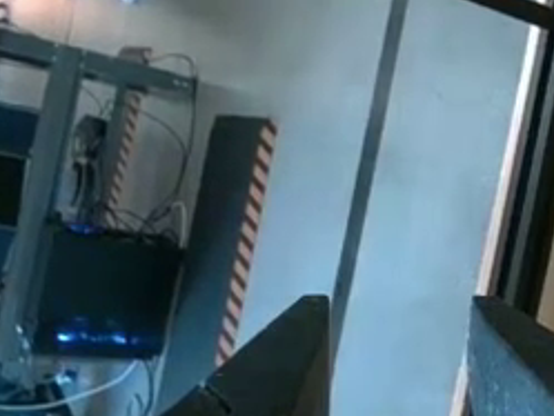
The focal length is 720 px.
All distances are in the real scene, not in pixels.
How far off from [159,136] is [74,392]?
129.4cm

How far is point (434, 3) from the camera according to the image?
1.832 metres

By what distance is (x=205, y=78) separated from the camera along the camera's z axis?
10.002ft

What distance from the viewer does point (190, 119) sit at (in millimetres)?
3118

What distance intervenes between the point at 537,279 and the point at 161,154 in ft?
10.050

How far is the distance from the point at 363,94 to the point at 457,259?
63.3 cm

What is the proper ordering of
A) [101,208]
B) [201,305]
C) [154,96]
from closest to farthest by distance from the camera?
[201,305], [101,208], [154,96]

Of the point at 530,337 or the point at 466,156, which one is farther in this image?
the point at 466,156

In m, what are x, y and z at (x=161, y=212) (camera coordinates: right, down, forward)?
(-0.486, 0.019, 3.146)

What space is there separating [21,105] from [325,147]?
2018 millimetres

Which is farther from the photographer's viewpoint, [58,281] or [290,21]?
[58,281]

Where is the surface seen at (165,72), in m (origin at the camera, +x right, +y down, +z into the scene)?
(-0.466, -0.580, 3.133)

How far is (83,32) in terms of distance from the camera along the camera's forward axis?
4947 mm

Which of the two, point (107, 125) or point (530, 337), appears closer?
point (530, 337)

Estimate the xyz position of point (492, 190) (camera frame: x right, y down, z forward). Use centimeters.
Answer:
(47.9, -3.9, 155.9)

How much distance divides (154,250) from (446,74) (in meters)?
1.569

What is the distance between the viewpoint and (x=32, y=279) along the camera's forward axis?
282.5cm

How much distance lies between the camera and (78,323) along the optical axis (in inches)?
112.43

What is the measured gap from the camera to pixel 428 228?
68.03 inches

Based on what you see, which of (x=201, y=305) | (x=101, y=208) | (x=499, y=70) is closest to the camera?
(x=499, y=70)

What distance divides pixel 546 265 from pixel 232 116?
246.1 centimetres

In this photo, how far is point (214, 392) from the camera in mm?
74

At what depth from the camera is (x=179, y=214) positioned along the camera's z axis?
3.065 meters
